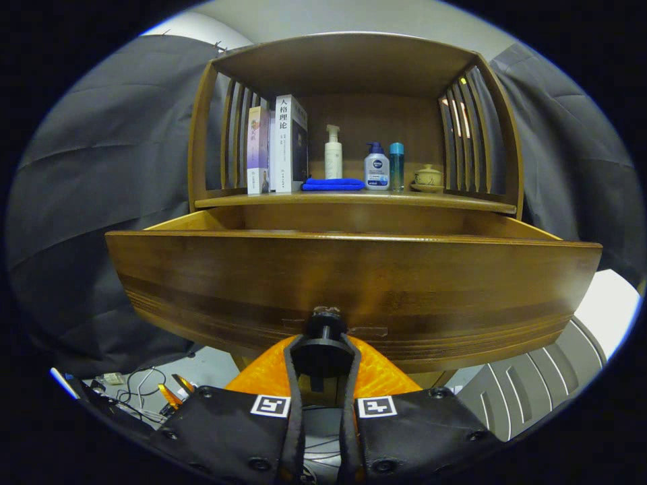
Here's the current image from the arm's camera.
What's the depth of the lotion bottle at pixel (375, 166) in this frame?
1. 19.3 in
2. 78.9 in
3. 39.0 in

1.

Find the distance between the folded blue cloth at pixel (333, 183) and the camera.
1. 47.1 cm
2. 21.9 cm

1.

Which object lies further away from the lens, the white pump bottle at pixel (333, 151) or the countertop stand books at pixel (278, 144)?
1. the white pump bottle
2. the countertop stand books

1.

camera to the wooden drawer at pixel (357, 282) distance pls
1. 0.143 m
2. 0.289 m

1.

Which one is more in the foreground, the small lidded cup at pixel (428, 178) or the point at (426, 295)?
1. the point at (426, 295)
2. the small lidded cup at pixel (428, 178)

1.

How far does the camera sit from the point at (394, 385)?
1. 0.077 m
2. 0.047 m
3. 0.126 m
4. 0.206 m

1.

